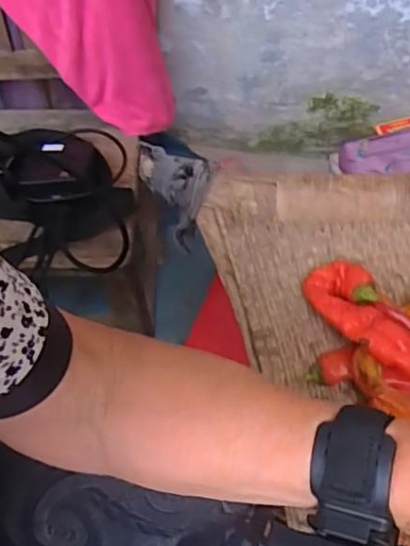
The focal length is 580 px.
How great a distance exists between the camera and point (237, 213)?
475mm

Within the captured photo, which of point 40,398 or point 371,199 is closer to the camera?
point 40,398

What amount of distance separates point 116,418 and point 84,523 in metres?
0.102

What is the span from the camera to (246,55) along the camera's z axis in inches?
36.81

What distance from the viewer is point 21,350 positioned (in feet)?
0.870

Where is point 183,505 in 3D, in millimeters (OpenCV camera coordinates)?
(-12, 135, 341)

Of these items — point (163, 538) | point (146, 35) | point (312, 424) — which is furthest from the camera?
point (146, 35)

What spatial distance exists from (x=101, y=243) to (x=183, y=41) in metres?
0.429

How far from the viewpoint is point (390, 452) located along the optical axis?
0.255m

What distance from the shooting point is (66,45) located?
77.4 centimetres

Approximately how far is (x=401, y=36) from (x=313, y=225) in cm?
57.6

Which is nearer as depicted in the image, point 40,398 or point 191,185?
point 40,398

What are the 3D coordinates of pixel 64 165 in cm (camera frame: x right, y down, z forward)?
(-17.0, -13.0, 70.8)

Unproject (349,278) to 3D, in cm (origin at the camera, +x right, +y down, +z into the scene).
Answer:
(11.0, 0.4, 44.0)

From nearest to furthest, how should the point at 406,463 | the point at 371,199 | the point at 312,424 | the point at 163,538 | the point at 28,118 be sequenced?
the point at 406,463 → the point at 312,424 → the point at 163,538 → the point at 371,199 → the point at 28,118

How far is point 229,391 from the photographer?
29.1 centimetres

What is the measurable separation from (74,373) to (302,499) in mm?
128

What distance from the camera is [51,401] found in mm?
288

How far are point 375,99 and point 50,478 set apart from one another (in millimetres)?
837

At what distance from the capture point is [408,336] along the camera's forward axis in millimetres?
403

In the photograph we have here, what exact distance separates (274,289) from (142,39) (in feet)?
1.571

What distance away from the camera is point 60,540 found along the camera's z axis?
372mm

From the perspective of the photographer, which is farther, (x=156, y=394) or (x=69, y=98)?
(x=69, y=98)
